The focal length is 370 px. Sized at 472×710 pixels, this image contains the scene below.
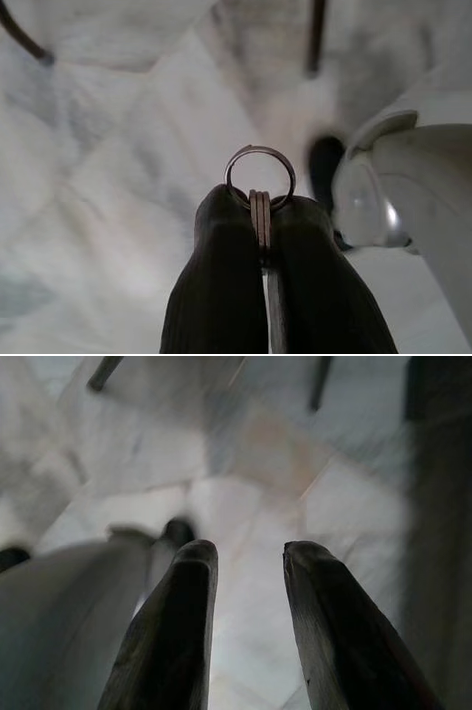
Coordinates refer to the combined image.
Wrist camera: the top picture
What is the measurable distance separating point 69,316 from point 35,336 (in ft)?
0.374

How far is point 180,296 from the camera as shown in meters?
0.063

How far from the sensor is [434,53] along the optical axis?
0.602 m

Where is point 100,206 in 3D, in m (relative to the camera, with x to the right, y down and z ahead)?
(-0.269, 0.057, 0.727)

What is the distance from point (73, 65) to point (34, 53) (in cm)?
6.6

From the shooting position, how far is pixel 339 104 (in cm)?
63.0

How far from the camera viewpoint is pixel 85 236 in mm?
751

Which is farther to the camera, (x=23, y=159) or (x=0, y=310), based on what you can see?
(x=0, y=310)

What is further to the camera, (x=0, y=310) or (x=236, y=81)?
(x=0, y=310)

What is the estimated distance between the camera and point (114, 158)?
69.9 cm

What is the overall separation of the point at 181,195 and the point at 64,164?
249 mm

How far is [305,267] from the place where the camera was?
2.59 inches

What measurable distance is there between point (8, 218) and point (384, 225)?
0.813 metres

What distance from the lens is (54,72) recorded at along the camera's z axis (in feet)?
2.248

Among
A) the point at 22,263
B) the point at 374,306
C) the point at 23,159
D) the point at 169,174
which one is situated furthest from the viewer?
the point at 22,263

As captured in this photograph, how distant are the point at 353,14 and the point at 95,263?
26.60 inches

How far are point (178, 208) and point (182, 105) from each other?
192mm

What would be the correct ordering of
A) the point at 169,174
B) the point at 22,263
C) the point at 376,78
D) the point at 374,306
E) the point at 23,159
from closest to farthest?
1. the point at 374,306
2. the point at 376,78
3. the point at 169,174
4. the point at 23,159
5. the point at 22,263

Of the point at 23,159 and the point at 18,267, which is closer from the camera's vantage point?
the point at 23,159

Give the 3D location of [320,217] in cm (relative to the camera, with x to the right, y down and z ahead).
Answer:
(1.9, 0.9, 8.4)

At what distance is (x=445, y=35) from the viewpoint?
59.5cm

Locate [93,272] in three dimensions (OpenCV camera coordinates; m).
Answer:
(-0.301, 0.203, 0.772)

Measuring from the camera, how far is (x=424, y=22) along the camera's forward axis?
594 millimetres
